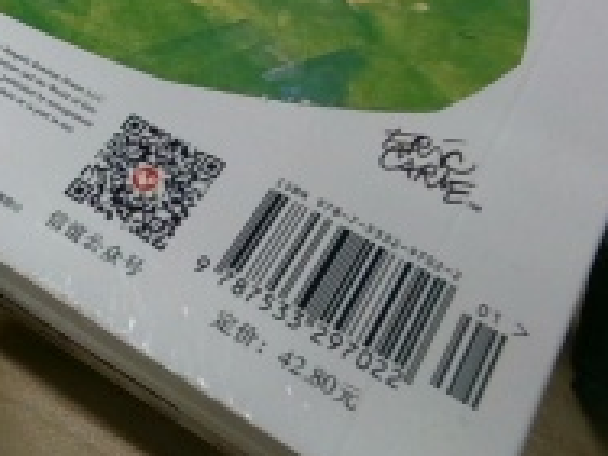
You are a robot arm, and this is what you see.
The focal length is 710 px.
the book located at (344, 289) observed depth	0.073 metres
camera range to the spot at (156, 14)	0.087 metres
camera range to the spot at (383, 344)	0.071 metres
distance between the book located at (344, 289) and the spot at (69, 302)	0.028 metres
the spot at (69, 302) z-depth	0.069 metres
